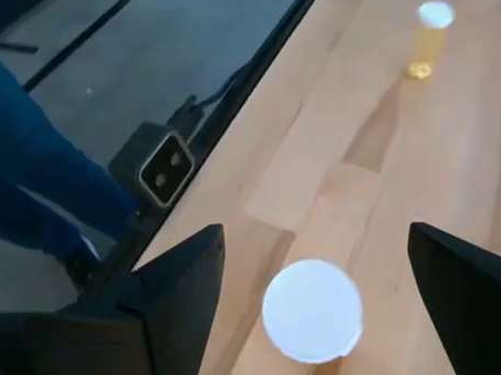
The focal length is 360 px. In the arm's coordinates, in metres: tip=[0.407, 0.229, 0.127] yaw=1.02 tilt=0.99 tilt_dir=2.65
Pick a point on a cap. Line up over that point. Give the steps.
Cap: pixel (313, 311)
Going straight down, the gripper lands at: (323, 299)
Offset right in the picture ≈ -0.004 m
Offset up in the picture ≈ -0.005 m
Picture right, in the arm's axes = (cos(yaw), sin(yaw)) = (cos(1.02), sin(1.02)) = (0.523, 0.852)
Picture up, in the arm's axes = (-sin(yaw), cos(yaw)) = (-0.852, 0.523)
Move = offset right * picture right + offset up * picture up = -0.004 * (0.523, 0.852) + (-0.005) * (-0.852, 0.523) = (0.002, -0.006) m
New position = tip + move = (0.407, 0.229) + (0.002, -0.006) = (0.409, 0.223) m
Distance to move = sqrt(0.002^2 + (-0.006)^2) = 0.006 m
Already lined up (within 0.02 m)? 0.006 < 0.02, so yes
